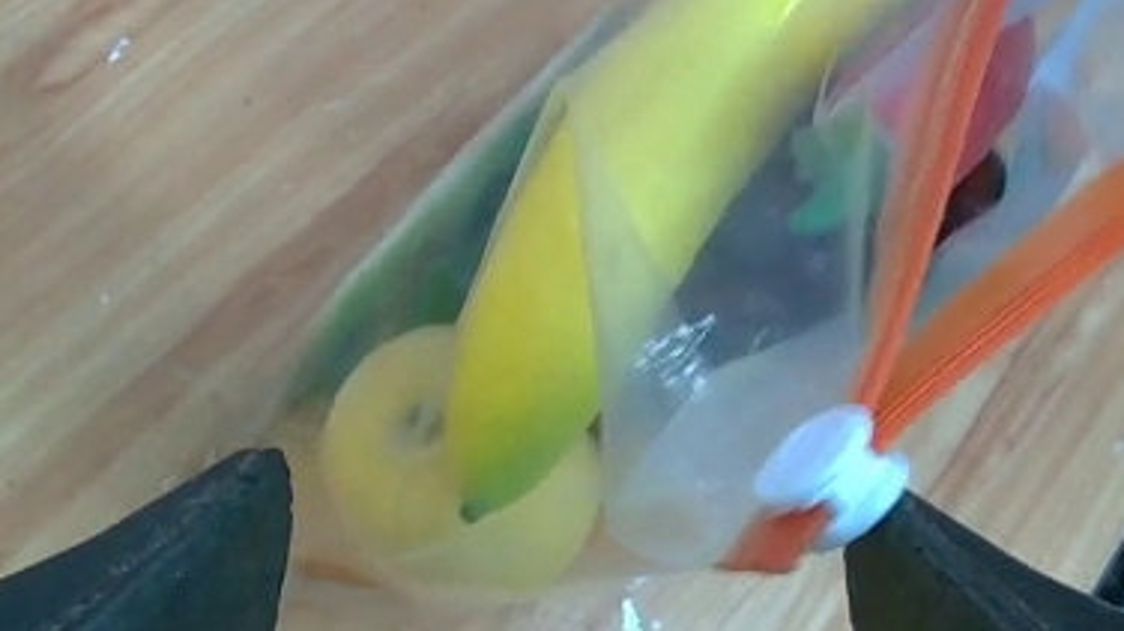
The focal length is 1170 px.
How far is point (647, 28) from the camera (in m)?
0.233
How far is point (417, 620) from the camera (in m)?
0.330
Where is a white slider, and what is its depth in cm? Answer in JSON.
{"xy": [826, 465], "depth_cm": 14.2}
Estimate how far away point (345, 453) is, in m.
0.274
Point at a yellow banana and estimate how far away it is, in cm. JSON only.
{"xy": [680, 109], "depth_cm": 22.0}
